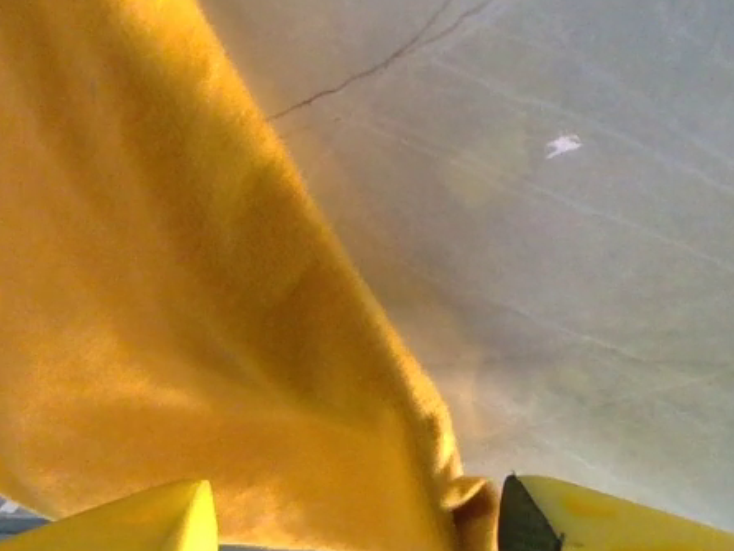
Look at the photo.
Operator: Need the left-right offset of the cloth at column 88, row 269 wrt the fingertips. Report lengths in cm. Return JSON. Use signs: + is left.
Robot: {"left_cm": 4.3}
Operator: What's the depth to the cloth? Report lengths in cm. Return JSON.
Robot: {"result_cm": 10.2}
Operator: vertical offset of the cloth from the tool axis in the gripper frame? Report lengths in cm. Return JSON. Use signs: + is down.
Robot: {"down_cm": -2.7}
